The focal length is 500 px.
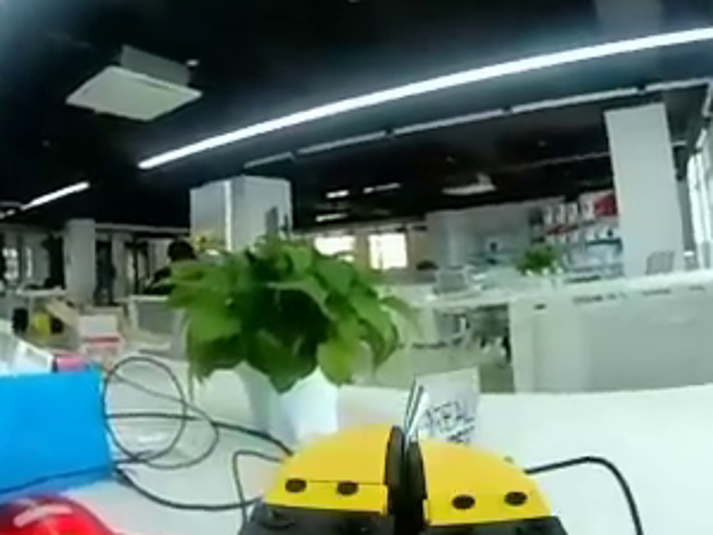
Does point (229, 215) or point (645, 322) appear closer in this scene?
point (645, 322)

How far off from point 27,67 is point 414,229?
12.955 ft

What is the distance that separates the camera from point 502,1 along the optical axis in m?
2.904

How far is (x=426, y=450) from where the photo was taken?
0.328 ft

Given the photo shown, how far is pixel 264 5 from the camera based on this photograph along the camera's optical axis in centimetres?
295.7

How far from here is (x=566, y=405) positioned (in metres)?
0.757

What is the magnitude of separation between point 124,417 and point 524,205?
15.346 ft

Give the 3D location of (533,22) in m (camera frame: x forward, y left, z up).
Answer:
(3.137, -1.245, 1.741)

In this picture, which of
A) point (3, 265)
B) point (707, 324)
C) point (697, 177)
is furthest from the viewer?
point (3, 265)

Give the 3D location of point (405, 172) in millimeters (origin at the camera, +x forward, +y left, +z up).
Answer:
(5283, -516, 1009)

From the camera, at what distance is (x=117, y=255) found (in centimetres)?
517.1

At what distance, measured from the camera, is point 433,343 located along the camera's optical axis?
414.4 centimetres

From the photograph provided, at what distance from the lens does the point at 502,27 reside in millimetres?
3216

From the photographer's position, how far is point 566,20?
3080 millimetres

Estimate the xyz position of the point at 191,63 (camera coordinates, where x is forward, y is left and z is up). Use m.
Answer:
(3.606, 1.353, 1.552)

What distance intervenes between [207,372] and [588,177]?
5.024 m

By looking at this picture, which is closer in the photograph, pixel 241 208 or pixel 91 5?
pixel 91 5

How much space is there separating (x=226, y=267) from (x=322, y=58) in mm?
3366

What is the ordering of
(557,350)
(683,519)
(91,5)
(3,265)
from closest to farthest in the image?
1. (683,519)
2. (557,350)
3. (91,5)
4. (3,265)

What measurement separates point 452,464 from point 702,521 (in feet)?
1.338

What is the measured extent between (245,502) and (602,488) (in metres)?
0.381

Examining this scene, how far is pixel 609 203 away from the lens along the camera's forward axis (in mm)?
4784

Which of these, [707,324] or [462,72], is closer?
[707,324]
